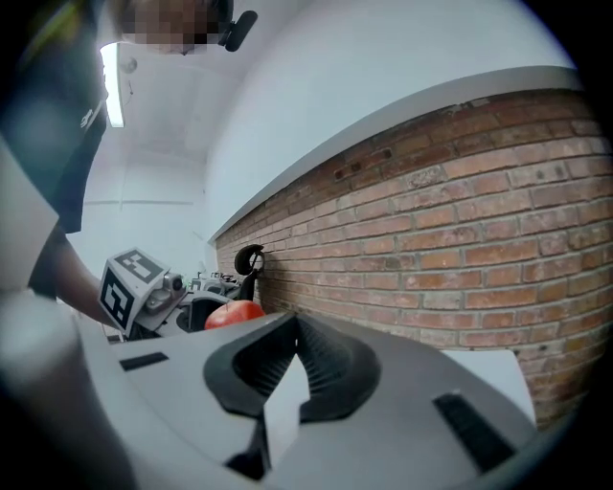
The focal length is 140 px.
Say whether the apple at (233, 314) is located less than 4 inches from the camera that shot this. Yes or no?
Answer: no
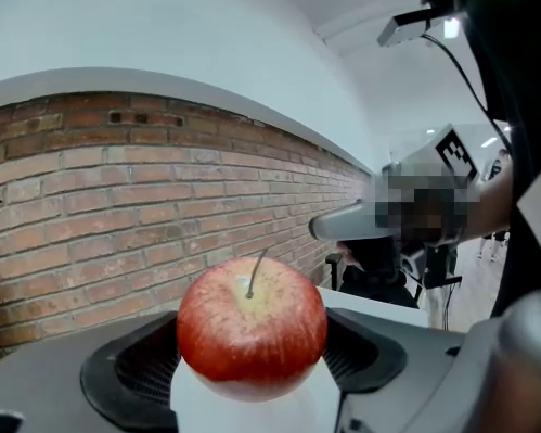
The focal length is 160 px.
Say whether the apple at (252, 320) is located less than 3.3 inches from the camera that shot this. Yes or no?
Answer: yes
